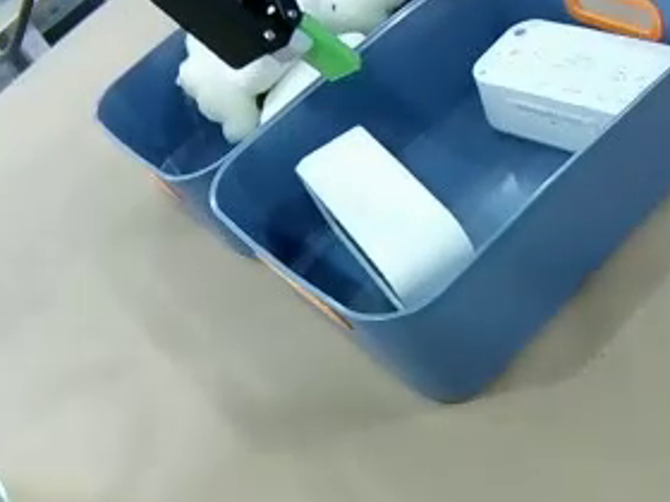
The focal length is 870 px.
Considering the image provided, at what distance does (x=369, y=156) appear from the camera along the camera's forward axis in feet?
1.650

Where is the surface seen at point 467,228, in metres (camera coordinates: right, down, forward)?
(0.083, -0.015, 0.544)

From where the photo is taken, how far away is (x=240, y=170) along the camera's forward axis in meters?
0.545

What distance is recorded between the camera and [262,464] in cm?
50.3

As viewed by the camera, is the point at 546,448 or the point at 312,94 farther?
the point at 312,94

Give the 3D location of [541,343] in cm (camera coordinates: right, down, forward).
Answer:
(11.5, 5.1, 47.2)

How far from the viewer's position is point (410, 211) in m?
0.459

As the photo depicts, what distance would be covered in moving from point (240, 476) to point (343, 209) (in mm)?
170

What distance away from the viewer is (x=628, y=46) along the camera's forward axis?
1.700 feet

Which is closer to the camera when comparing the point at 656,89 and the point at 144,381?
the point at 656,89

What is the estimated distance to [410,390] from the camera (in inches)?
19.30

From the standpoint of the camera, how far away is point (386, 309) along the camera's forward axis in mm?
527

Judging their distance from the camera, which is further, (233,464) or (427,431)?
(233,464)

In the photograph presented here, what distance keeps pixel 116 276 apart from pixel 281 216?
183 mm

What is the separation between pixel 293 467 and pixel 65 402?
214mm

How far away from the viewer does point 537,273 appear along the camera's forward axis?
44.3cm

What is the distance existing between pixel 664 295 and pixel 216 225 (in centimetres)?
31.6
